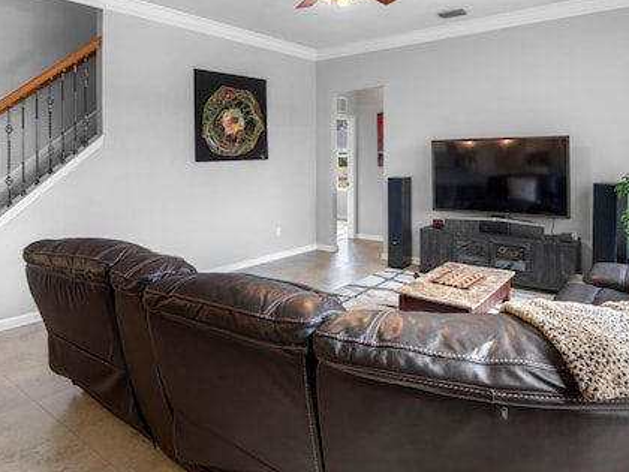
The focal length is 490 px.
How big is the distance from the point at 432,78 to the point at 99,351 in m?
4.77

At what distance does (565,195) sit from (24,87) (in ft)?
16.1

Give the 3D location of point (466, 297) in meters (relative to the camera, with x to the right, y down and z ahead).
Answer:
(0.97, 0.39, 3.07)

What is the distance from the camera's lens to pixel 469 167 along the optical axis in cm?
521

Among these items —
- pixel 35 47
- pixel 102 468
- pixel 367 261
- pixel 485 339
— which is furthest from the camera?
pixel 367 261

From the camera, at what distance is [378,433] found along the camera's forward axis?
1.09 meters

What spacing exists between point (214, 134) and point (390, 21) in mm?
2283

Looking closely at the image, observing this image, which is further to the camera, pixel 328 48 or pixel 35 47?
pixel 328 48

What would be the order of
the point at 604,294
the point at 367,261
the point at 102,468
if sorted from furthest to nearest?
the point at 367,261
the point at 604,294
the point at 102,468

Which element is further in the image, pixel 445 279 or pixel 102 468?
pixel 445 279

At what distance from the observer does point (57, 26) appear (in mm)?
4936

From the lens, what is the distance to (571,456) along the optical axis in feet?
3.03

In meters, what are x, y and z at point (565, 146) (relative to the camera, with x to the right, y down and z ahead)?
(2.41, -0.86, 4.58)

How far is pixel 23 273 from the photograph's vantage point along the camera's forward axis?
158 inches

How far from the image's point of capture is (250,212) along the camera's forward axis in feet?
19.7

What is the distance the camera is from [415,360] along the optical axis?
100 cm

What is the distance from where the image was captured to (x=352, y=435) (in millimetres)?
1142

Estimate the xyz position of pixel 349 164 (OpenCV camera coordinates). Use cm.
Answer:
(61, -124, 831)

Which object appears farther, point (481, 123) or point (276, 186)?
point (276, 186)

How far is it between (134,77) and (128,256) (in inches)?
131

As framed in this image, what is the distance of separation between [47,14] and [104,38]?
0.92 meters

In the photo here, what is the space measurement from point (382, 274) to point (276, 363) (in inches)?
168

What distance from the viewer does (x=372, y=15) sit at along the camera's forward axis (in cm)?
498
